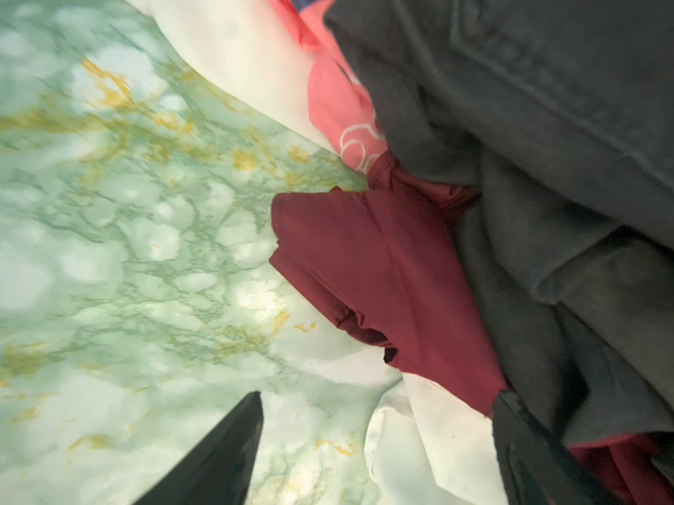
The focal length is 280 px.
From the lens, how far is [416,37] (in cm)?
9.2

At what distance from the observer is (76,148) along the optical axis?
19.5 cm

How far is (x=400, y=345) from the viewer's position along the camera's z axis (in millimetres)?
140

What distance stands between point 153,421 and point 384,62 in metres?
0.229

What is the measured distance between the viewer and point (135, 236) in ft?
0.641

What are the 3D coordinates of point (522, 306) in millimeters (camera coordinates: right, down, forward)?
(98, 27, 139)

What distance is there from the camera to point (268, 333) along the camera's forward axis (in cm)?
19.7

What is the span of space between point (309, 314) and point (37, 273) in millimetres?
161

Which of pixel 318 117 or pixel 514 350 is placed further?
pixel 318 117

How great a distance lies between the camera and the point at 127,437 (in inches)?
7.49

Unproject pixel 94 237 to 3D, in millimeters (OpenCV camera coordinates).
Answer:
(-147, -9, 194)

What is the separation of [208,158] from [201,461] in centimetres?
17.6

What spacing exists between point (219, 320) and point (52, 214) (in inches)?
4.48

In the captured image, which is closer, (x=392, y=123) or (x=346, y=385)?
(x=392, y=123)

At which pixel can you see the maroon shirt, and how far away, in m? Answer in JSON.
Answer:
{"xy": [387, 262], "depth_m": 0.139}

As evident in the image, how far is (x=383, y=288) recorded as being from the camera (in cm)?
13.8

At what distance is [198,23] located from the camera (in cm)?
19.6
